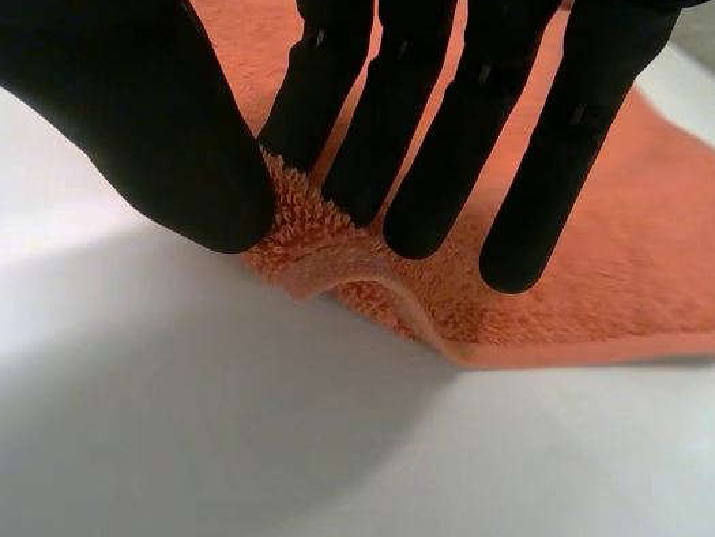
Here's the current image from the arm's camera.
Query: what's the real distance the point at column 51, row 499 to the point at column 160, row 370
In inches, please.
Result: 1.3
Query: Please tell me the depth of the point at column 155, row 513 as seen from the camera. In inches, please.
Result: 4.1
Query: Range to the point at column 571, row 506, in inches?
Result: 5.2
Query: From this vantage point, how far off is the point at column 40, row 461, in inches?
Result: 4.0
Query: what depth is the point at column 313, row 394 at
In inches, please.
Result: 5.1
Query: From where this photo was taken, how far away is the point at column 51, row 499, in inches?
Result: 3.9
